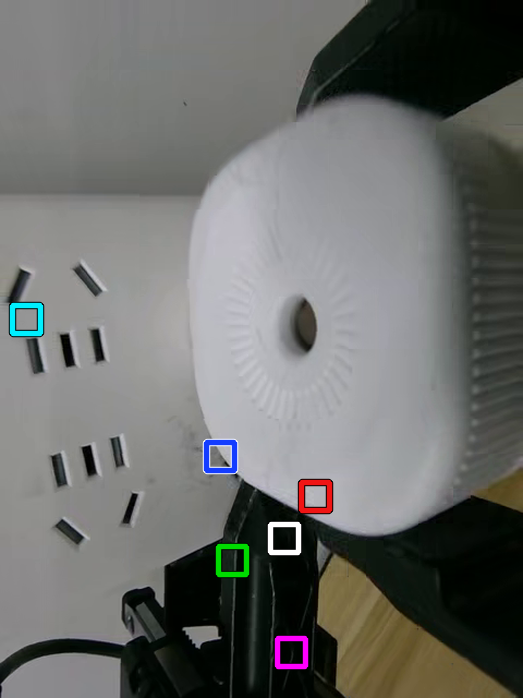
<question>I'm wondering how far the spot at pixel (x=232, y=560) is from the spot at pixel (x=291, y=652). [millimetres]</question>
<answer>27 mm</answer>
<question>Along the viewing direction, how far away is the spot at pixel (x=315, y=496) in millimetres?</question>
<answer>65 mm</answer>
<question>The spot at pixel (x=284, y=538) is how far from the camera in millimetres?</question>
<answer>97 mm</answer>
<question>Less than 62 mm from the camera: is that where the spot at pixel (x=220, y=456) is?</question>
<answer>No</answer>
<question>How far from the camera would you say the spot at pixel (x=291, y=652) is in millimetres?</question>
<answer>101 mm</answer>
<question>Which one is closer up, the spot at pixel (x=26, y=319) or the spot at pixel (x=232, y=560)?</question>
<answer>The spot at pixel (x=26, y=319)</answer>
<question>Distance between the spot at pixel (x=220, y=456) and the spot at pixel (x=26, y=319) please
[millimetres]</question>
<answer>49 mm</answer>
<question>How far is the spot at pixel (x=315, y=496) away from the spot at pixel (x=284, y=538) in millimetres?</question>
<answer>38 mm</answer>
